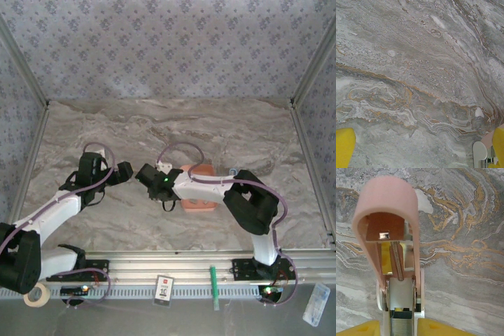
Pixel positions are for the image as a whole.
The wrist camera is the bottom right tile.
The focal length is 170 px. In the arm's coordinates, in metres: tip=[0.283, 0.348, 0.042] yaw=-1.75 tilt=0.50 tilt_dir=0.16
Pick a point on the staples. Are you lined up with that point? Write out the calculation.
Staples: pixel (402, 332)
Where the gripper would land: (400, 324)
Gap right in the picture ≈ 0.000 m
Gap up in the picture ≈ -0.005 m
Picture right, in the arm's axes = (cos(yaw), sin(yaw)) = (cos(-1.75), sin(-1.75)) = (-0.178, -0.984)
Picture up, in the arm's axes = (-sin(yaw), cos(yaw)) = (0.984, -0.178)
Move = gap right × picture right + gap up × picture up = 0.000 × (-0.178, -0.984) + (-0.005) × (0.984, -0.178) = (-0.005, 0.001) m
Goal = tip + move = (0.283, 0.348) + (-0.005, 0.001) = (0.278, 0.349) m
Distance to move = √((-0.005)² + 0.001²) = 0.005 m
Lined up (within 0.02 m)? 0.005 < 0.02, so yes
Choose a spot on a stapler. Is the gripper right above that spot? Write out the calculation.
Stapler: pixel (400, 289)
Where the gripper would land: (400, 324)
Gap right in the picture ≈ 0.000 m
Gap up in the picture ≈ 0.020 m
Picture right, in the arm's axes = (cos(yaw), sin(yaw)) = (cos(-1.75), sin(-1.75)) = (-0.178, -0.984)
Picture up, in the arm's axes = (-sin(yaw), cos(yaw)) = (0.984, -0.178)
Move = gap right × picture right + gap up × picture up = 0.000 × (-0.178, -0.984) + 0.020 × (0.984, -0.178) = (0.020, -0.004) m
Goal = tip + move = (0.283, 0.348) + (0.020, -0.004) = (0.303, 0.344) m
Distance to move = √(0.020² + (-0.004)²) = 0.02040 m
Lined up (within 0.02 m)? 0.02040 ≥ 0.02, so no
